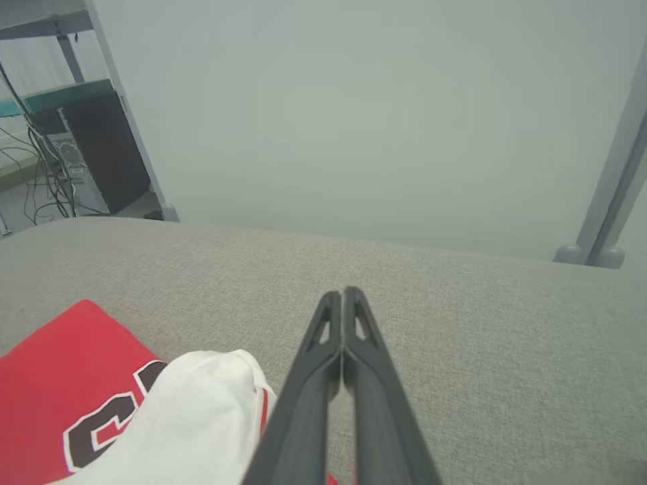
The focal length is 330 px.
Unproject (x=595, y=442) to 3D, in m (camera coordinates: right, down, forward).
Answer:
(0.155, 0.114, 0.169)

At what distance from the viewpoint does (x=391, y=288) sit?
30.8cm

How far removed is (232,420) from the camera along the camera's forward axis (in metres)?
0.150

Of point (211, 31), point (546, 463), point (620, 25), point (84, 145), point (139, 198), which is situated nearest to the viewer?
point (546, 463)

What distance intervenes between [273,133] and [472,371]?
0.612 metres

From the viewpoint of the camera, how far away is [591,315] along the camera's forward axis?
260 mm

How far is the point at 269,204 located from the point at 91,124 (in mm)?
1114

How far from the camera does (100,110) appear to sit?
1.474 metres

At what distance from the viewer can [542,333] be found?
0.245 metres

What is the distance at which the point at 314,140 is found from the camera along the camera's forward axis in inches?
26.68

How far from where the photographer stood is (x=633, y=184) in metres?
0.506

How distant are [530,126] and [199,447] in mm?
609

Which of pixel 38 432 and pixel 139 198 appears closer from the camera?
pixel 38 432

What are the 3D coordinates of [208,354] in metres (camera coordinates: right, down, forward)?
(-0.064, 0.062, 0.182)

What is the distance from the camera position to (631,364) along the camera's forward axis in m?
0.213

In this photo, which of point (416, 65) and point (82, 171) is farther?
point (82, 171)

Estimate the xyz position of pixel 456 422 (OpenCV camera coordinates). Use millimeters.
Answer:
(80, 108, 188)

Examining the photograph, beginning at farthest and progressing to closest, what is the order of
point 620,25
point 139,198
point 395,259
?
point 139,198
point 620,25
point 395,259

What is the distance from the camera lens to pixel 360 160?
663mm

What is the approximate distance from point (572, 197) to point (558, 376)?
465 mm

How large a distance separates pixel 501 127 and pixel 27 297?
2.221ft

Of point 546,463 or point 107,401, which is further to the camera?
point 107,401

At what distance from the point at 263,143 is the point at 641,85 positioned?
63.8 centimetres
